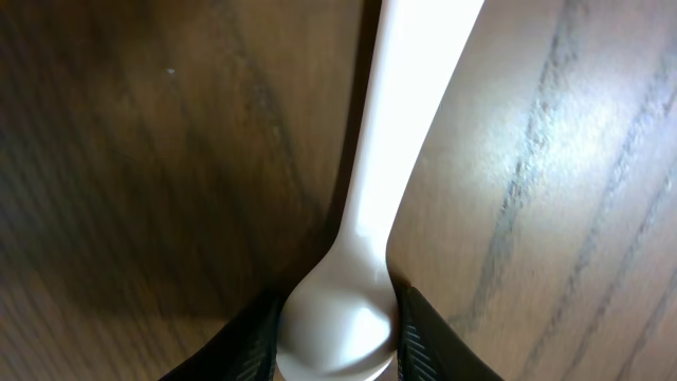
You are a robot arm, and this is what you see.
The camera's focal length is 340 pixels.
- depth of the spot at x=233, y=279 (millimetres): 93
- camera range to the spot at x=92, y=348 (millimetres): 103
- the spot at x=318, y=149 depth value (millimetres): 78
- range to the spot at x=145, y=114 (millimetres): 75
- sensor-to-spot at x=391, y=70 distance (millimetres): 69
